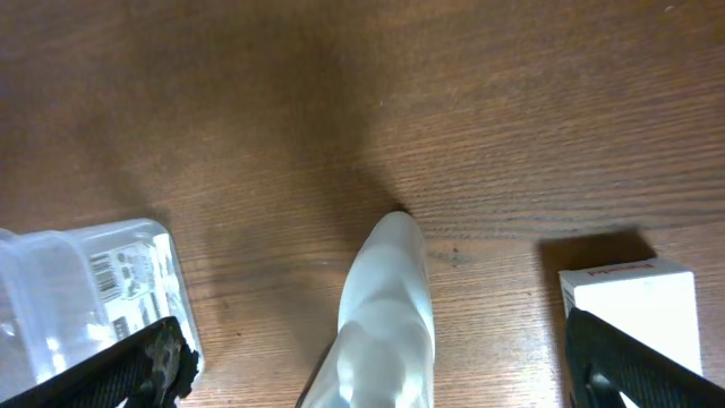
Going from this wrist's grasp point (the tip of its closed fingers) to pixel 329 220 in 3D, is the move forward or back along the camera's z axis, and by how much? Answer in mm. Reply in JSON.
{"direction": "forward", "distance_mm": 121}

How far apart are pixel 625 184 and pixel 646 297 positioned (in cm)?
5.8

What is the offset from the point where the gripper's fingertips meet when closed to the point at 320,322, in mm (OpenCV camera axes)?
(-24, 38, 130)

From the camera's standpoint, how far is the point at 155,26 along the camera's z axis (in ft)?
0.717

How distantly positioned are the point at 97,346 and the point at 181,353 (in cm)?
10.6

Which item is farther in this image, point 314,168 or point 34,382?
point 314,168

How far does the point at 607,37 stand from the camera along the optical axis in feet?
0.600

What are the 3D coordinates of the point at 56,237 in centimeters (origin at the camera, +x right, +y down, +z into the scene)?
(-13.4, 1.5, 16.1)

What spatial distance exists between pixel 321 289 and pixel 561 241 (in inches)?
5.43

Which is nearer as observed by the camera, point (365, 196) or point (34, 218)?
point (365, 196)

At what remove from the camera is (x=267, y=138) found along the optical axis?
0.709ft

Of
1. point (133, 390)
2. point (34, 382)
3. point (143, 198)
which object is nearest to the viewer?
point (133, 390)

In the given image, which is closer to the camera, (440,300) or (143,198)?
(440,300)

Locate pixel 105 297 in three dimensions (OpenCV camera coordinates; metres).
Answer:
(-0.118, 0.044, 0.170)

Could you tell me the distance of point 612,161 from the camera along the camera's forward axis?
0.620 ft

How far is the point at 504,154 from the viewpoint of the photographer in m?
0.197

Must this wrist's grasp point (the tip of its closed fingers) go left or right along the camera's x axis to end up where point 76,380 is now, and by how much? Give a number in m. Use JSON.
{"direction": "left", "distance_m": 0.048}

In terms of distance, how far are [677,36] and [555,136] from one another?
0.235 ft

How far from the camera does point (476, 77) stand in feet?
0.638

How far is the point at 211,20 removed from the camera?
0.698 ft

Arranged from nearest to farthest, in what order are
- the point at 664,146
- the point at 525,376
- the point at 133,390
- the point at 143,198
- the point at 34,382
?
the point at 133,390 → the point at 34,382 → the point at 664,146 → the point at 525,376 → the point at 143,198

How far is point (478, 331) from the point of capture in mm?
210

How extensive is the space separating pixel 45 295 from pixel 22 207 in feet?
0.509

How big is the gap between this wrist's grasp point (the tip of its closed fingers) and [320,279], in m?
0.129

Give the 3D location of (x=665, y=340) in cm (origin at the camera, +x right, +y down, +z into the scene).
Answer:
(14.3, 6.4, 17.0)

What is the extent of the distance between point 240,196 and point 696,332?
0.795 feet

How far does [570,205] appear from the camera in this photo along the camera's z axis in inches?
7.67
